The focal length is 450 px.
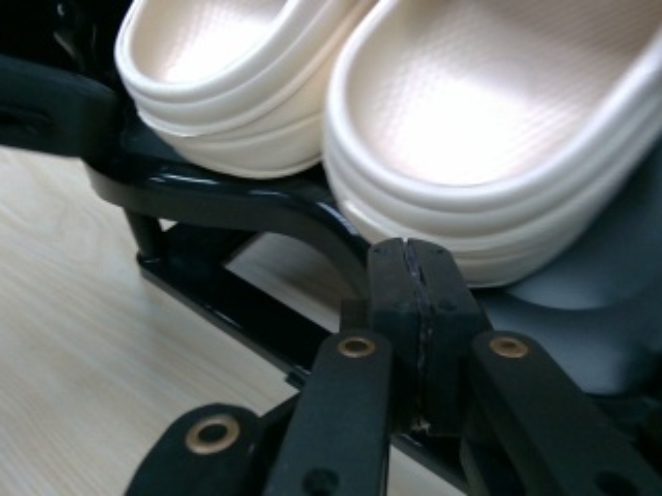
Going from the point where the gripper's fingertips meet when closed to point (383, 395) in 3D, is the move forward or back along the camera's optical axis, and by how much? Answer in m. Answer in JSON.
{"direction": "back", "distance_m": 0.051}

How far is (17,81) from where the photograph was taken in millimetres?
139

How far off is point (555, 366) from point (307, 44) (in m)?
0.12

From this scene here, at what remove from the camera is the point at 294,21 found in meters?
0.14

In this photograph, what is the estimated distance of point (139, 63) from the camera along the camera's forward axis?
15.9 cm

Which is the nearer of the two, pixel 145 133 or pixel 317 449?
pixel 317 449

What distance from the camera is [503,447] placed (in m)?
0.06

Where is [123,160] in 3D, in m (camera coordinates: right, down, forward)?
(-0.083, -0.035, 0.188)

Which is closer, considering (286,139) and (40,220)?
(286,139)

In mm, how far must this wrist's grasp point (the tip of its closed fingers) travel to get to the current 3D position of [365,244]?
38

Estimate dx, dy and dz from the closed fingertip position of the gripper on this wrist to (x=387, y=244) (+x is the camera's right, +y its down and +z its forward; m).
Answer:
(-0.004, -0.007, -0.003)

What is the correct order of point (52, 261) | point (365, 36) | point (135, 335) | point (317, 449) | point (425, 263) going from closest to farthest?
point (317, 449) < point (425, 263) < point (365, 36) < point (135, 335) < point (52, 261)

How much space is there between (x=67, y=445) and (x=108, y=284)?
99 mm

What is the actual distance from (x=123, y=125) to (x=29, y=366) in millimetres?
141

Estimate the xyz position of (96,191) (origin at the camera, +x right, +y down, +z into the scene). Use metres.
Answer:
(-0.100, -0.024, 0.200)

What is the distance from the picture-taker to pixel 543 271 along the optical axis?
14.0cm

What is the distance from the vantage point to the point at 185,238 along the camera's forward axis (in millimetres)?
296

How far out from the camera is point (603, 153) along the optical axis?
0.353 ft

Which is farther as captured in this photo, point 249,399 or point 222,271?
point 222,271

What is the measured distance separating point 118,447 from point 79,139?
0.468 ft

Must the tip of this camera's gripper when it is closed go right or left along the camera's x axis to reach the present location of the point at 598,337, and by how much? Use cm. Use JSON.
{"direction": "right", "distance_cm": 6.1}

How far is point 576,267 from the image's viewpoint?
0.14 metres

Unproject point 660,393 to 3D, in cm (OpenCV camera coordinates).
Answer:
(8.6, 3.8, 11.0)

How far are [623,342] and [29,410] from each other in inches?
10.14

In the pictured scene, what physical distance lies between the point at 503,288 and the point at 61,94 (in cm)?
15.1

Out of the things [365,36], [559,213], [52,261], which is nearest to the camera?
[559,213]

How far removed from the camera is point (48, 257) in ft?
0.99
